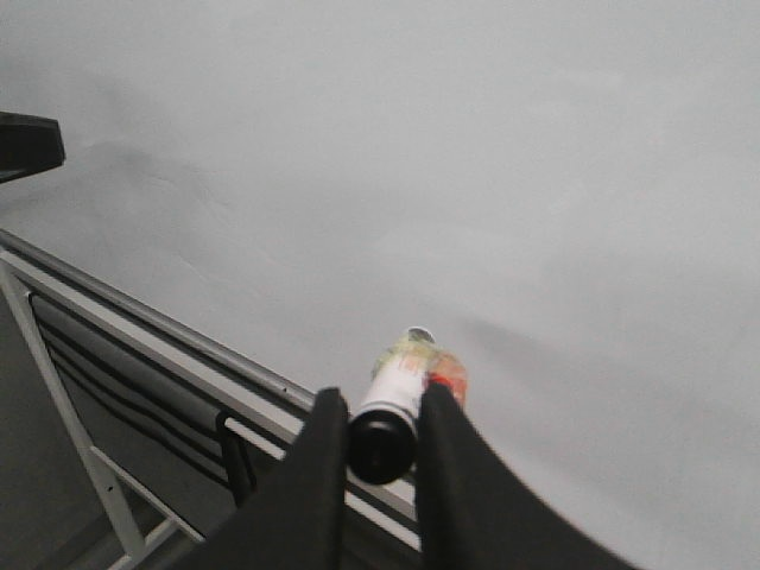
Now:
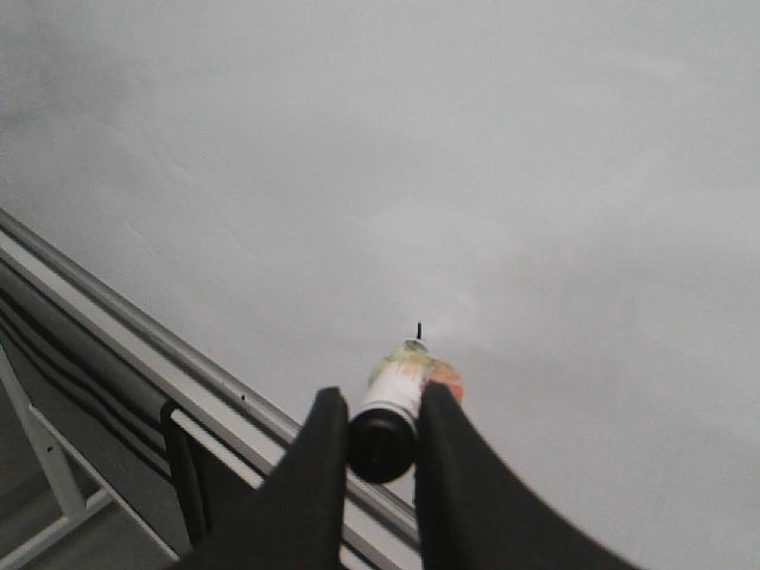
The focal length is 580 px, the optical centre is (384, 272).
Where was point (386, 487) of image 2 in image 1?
hidden
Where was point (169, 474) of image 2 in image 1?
[226, 480]
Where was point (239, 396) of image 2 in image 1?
[281, 389]
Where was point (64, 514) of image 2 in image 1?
[126, 553]
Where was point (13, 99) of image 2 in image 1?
[75, 165]
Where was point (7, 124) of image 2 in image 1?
[70, 187]
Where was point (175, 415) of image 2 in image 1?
[228, 422]
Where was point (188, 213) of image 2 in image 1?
[227, 238]
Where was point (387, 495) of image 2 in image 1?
hidden
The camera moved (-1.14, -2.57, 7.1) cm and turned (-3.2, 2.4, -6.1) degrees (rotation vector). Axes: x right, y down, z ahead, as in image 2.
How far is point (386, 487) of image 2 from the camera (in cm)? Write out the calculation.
Same point in image 1: hidden, so can't triangulate
Depth by eye ~ 31.9 cm
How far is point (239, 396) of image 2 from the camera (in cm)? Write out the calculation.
Same point in image 1: (281, 389)
Lens distortion: small
Corrected for the turn = (281, 389) rotated by (3.2, -2.4, 6.1) degrees = (247, 344)
Parallax in y = 344 - 396 = -52 px
Pixels from centre = 344 - 272 = 72 px
Depth = (focal length * move down - pixels from centre * move ahead) / parallax = (580 * (-2.57) - 72 * 7.1) / (-52) = (-1490.6 - 511.2) / (-52) = -2001.8 / (-52) = 38.5 cm
